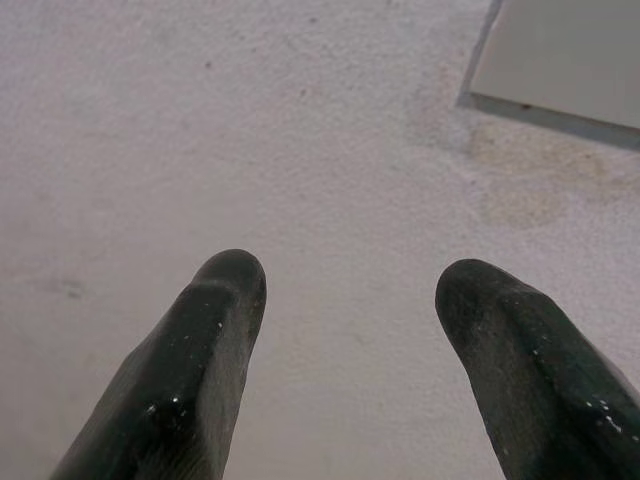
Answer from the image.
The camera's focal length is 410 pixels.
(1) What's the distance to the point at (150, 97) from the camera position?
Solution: About 18.7 cm
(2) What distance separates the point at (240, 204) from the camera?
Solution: About 20.6 cm
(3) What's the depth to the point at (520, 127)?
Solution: About 17.0 cm
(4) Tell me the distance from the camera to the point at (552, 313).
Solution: About 7.2 cm
